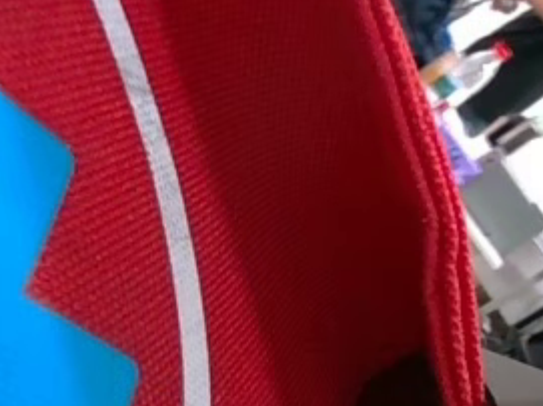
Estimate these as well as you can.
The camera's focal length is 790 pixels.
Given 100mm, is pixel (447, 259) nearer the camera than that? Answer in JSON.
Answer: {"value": true}
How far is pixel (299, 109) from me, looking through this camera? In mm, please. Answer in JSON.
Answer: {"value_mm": 99}
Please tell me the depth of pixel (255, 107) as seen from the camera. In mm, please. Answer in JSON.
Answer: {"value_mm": 101}
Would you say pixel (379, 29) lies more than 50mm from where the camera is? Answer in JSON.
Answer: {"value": true}
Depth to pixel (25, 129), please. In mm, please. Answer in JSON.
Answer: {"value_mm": 86}
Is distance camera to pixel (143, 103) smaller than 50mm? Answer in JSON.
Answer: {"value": false}
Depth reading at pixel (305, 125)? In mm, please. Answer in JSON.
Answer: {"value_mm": 99}
